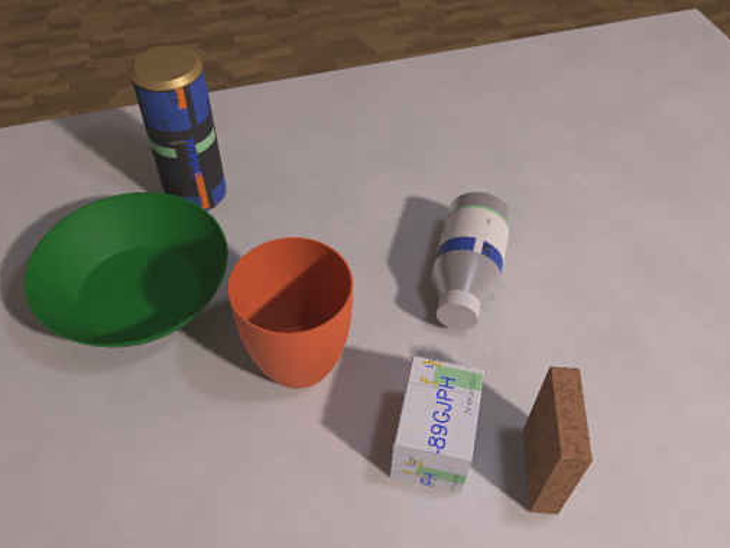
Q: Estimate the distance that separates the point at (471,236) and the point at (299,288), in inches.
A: 5 inches
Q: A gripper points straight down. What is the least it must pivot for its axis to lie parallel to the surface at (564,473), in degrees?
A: 0 deg
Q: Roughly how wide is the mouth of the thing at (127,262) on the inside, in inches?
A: 6 inches
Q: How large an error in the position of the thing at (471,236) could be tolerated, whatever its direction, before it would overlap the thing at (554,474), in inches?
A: 3 inches
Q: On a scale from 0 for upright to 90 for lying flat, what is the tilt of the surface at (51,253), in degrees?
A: 32 deg
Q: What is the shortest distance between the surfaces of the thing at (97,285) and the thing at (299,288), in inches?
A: 1 inch
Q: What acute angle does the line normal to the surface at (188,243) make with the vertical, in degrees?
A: 51 deg
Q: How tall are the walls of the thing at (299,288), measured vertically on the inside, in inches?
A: 3 inches
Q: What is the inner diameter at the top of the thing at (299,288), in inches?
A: 3 inches
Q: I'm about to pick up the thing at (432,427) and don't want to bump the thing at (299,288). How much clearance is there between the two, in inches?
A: 2 inches
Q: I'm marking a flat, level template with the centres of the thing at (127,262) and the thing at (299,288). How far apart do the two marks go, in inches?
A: 5 inches
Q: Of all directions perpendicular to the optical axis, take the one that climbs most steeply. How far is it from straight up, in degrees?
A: 51 deg
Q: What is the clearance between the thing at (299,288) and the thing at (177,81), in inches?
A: 5 inches
